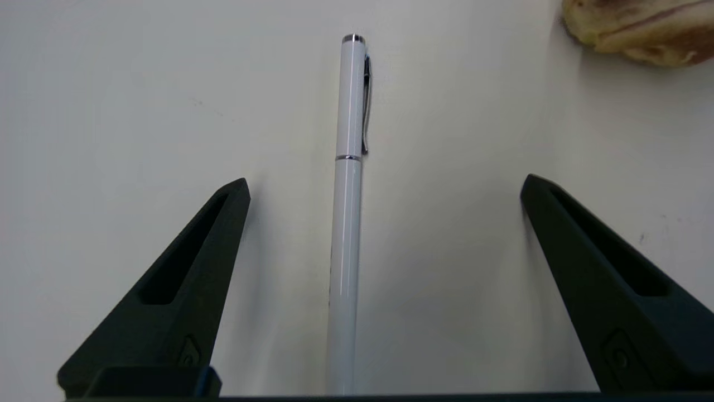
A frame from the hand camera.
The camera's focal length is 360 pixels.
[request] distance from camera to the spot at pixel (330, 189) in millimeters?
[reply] 130 mm
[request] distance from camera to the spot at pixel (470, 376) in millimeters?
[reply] 118 mm
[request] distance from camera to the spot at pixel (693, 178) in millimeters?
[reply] 123 mm
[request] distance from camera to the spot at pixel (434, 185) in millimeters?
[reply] 128 mm
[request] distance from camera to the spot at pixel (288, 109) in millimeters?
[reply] 135 mm
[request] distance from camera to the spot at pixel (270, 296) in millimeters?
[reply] 125 mm
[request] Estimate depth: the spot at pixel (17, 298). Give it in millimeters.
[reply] 131 mm
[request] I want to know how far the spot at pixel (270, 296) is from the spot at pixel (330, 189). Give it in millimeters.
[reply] 43 mm
